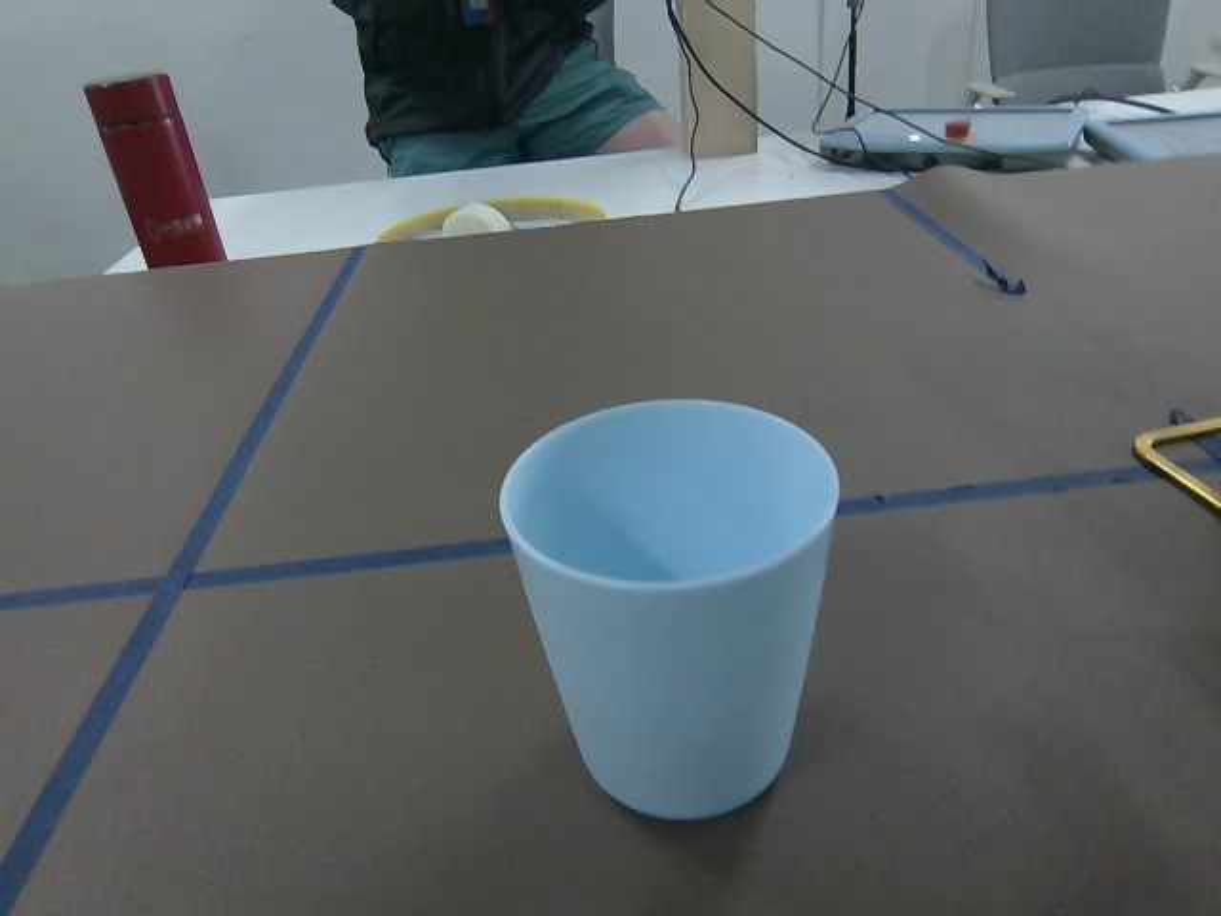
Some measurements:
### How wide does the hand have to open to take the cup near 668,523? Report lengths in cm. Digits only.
6.6

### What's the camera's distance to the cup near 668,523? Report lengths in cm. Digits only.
24.4

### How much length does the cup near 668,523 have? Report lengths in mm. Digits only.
103

